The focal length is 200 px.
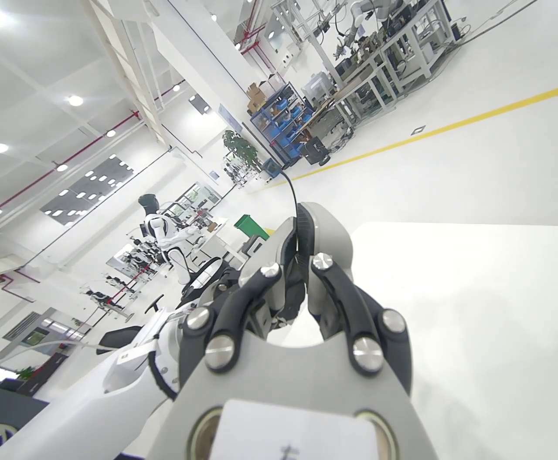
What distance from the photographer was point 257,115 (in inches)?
183.30

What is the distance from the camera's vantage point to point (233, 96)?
4629 mm

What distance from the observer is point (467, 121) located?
5.462ft

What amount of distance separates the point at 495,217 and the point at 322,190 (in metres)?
1.920

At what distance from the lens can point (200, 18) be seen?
13.699 ft

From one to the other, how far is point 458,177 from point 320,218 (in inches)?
65.82

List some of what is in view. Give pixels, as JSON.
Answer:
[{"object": "zip tie", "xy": [293, 190]}]

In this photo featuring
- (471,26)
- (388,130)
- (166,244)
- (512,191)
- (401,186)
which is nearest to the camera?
(512,191)

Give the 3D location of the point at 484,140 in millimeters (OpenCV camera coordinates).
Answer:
(1358, -538, 1398)

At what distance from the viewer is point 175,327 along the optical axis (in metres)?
0.212

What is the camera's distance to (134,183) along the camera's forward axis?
587.2 cm

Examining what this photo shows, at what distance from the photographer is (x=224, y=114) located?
488.3 centimetres

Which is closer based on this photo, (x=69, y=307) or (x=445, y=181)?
(x=445, y=181)

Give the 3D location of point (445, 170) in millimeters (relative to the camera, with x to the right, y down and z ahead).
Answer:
(1119, -331, 1449)

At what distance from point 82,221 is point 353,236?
24.814ft

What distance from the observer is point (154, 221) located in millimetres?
2289

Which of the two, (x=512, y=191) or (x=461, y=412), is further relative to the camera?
(x=512, y=191)

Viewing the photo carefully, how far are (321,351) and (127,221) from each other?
748.8 centimetres
